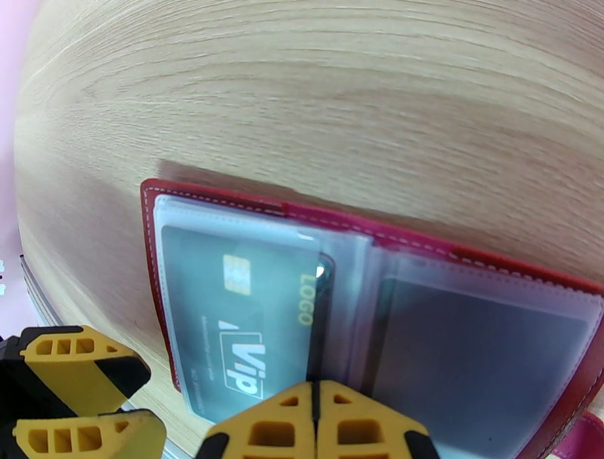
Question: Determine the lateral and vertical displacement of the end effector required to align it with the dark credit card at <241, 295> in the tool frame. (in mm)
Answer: 23 to the left; 29 up

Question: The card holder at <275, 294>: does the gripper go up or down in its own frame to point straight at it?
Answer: up

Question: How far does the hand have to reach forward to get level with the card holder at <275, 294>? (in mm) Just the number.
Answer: 10

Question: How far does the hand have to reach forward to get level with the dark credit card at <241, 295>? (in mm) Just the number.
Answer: 13

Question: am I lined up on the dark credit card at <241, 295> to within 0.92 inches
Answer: no

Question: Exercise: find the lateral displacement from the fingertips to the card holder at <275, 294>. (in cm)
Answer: 1.2 to the left

